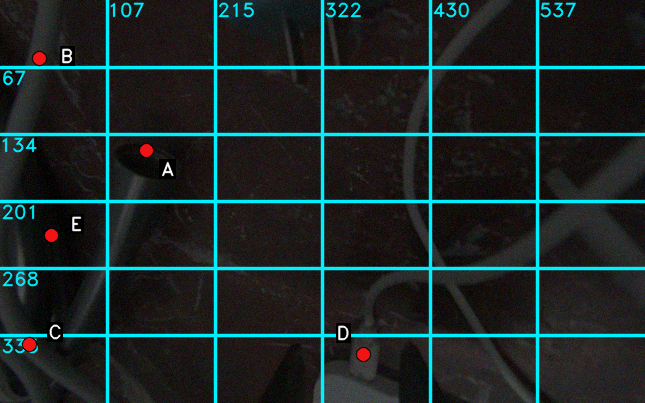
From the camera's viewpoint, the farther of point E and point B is point E.
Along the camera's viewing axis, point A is 132 mm out.
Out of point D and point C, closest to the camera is point D.
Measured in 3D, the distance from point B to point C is 112 mm.
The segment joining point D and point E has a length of 160 mm.
